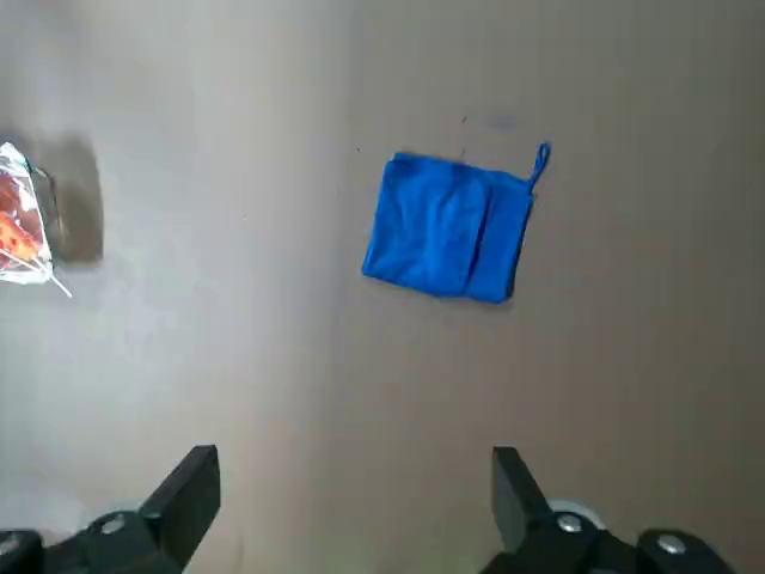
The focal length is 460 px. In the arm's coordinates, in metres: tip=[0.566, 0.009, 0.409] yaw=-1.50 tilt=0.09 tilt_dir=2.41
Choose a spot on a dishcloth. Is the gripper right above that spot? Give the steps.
Dishcloth: at (448, 226)
Where the gripper would land: (399, 276)
Gap right in the image ≈ 0.056 m
Gap up in the image ≈ 0.057 m
Image right, in the arm's axes = (cos(yaw), sin(yaw)) = (cos(-1.50), sin(-1.50)) = (0.071, -0.997)
Image up, in the arm's axes = (-sin(yaw), cos(yaw)) = (0.997, 0.071)
Move = gap right × image right + gap up × image up = 0.056 × (0.071, -0.997) + 0.057 × (0.997, 0.071) = (0.061, -0.052) m
New position = tip + move = (0.566, 0.009) + (0.061, -0.052) = (0.627, -0.043) m
Length of the move = √(0.061² + (-0.052)²) = 0.080 m
Lined up (within 0.02 m)? 0.080 ≥ 0.02, so no
